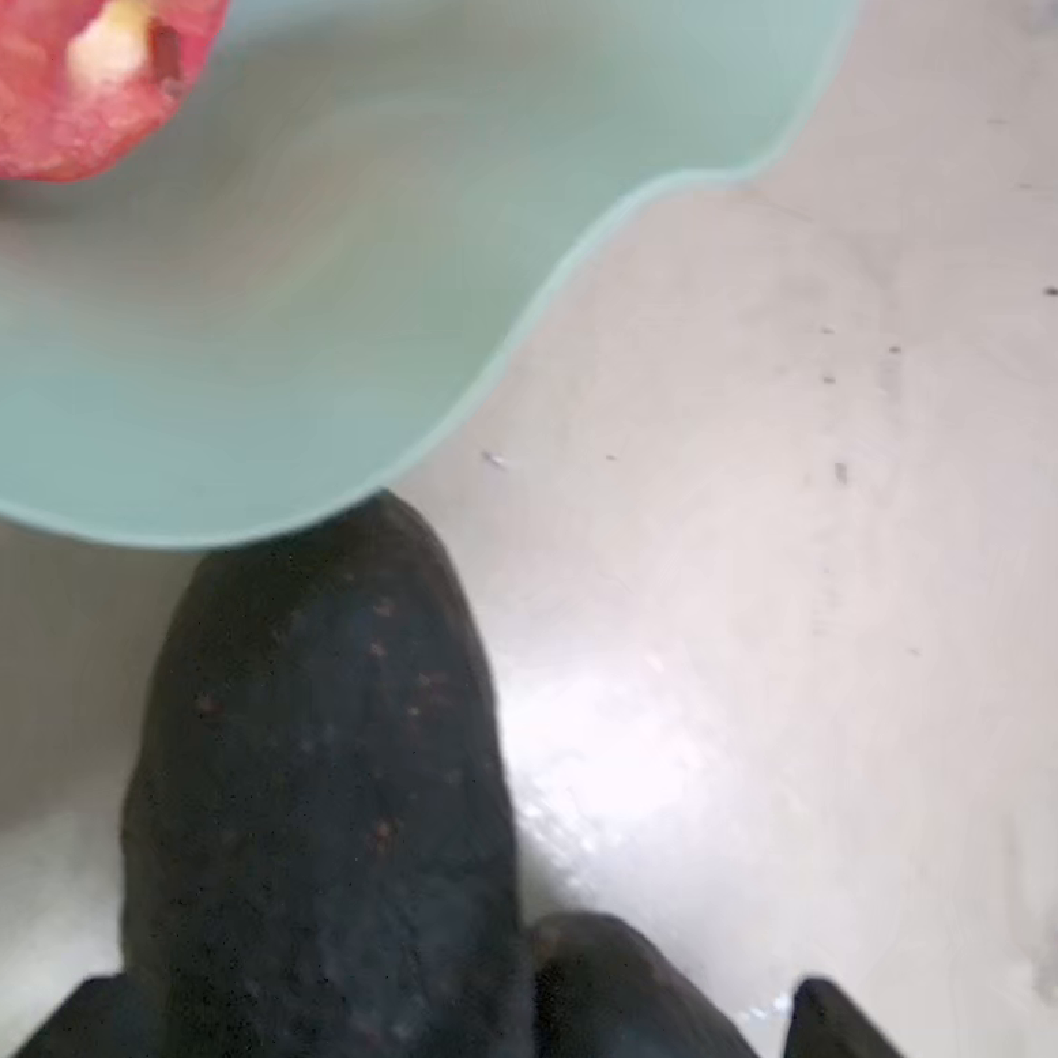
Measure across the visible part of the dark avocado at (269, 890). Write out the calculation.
True span: about 4.8 cm
Opposite edges: (124, 908), (515, 861)
Span in the image = sqrt((515 - 124)^2 + (908 - 861)^2) = 394 px
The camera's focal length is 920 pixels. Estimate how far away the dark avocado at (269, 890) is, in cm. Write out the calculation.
Depth = focal length * true span / span in the image = 920 * 4.8 / 394 = 11.2 cm
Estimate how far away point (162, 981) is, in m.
0.107
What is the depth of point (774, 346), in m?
0.182
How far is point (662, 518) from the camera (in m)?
0.174
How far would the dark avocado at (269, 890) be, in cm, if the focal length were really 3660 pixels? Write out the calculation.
Depth = focal length * true span / span in the image = 3660 * 4.8 / 394 = 44.6 cm
